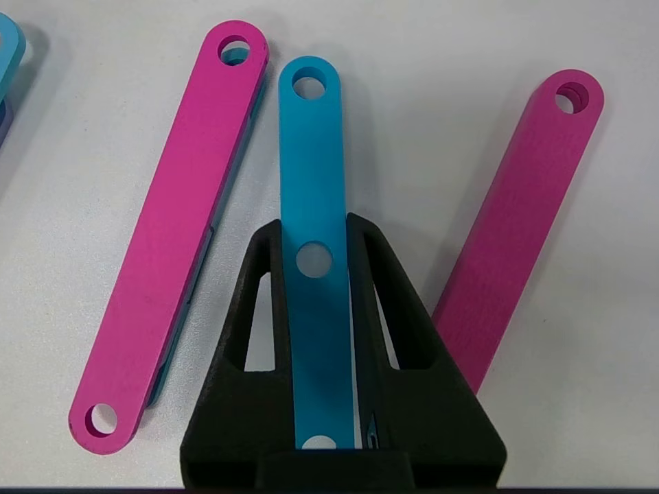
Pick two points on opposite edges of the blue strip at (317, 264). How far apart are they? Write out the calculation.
True size ≈ 10.9 cm
Opposite edges: (305, 56), (327, 435)
Size in pixels = √((327 - 305)² + (435 - 56)²) = 380 px
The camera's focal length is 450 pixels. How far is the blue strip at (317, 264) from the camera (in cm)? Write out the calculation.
Distance from the camera = focal length · true size / size in pixels = 450 · 10.9 / 380 = 12.9 cm
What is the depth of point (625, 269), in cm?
12.8
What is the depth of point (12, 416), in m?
0.139
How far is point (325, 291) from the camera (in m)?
0.124
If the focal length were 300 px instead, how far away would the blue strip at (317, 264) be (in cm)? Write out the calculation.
Distance from the camera = focal length · true size / size in pixels = 300 · 10.9 / 380 = 8.6 cm
